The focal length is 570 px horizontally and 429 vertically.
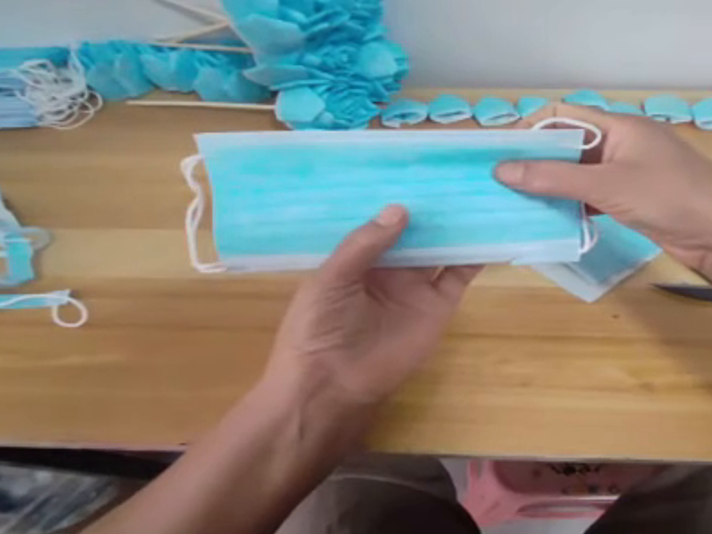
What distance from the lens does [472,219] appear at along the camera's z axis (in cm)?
26.8

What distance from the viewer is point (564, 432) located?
0.28m

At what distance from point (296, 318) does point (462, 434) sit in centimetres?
12.5

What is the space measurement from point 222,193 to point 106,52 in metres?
0.33

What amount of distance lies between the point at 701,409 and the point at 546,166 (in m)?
0.19

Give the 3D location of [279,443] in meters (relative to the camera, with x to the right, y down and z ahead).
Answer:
(-0.030, 0.099, 0.252)

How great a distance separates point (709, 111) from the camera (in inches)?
16.24

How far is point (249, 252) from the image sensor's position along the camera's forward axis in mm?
280

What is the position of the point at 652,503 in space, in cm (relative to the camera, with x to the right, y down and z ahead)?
(26.4, 28.1, 46.7)

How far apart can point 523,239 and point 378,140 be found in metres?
0.09

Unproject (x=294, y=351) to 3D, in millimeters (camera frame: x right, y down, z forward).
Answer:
(-24, 48, 256)

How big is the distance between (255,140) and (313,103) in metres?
0.18

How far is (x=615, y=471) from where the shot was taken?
656mm

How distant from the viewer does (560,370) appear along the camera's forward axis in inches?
12.00

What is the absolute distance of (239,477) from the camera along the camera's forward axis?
0.25m

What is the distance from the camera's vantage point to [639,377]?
0.29 m

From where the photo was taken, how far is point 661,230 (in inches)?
8.43
